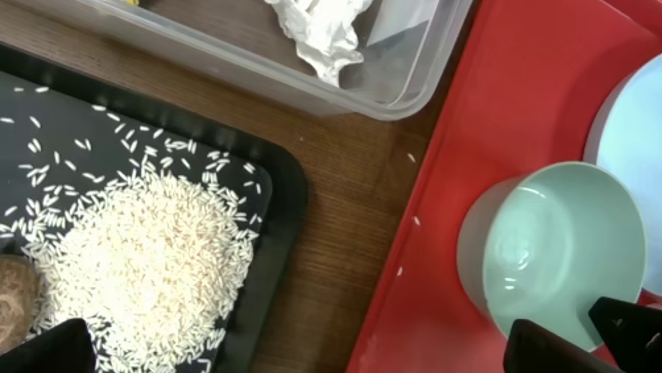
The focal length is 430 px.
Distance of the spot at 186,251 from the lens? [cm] 23 cm.
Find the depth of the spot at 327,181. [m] It's roughly 0.26 m from the lens.
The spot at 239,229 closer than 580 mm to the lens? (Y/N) Y
